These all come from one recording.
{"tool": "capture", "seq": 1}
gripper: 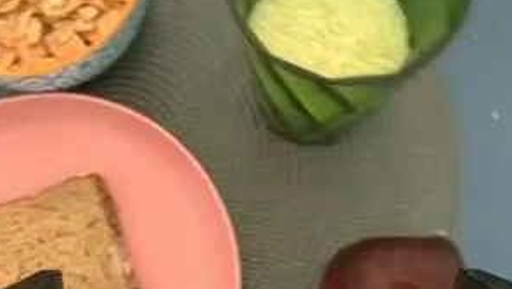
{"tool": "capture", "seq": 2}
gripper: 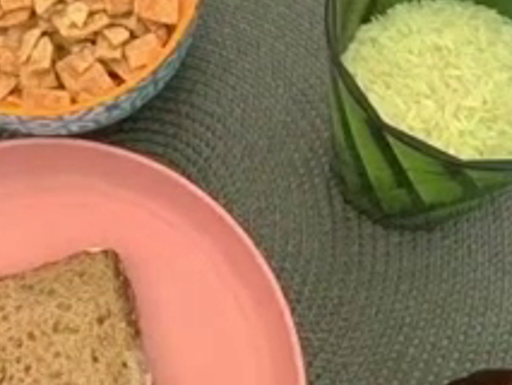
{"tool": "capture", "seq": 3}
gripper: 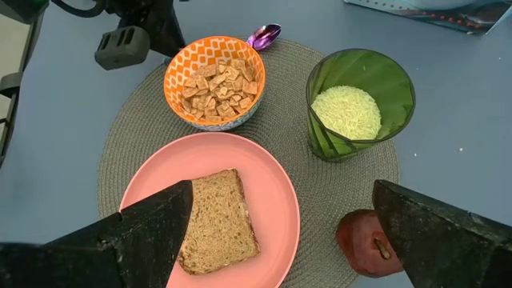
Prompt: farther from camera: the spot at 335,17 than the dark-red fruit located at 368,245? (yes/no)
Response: Yes

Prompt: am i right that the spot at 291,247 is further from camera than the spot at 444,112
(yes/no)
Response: No

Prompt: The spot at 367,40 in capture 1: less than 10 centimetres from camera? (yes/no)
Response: No

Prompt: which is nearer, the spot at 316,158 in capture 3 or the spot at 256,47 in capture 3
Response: The spot at 316,158 in capture 3

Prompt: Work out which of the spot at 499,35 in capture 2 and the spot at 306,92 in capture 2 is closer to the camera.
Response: The spot at 499,35 in capture 2

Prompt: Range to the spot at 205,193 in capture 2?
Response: 32.1 centimetres

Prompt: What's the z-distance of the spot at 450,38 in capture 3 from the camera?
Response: 35.4 centimetres

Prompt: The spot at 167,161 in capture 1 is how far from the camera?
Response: 28.5 centimetres

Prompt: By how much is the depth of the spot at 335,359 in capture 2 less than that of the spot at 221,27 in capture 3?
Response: 8.7 centimetres

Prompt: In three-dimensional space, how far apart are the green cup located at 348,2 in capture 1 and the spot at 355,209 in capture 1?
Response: 10.5 centimetres

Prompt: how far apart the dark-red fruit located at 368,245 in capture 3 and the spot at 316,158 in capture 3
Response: 12.1 centimetres

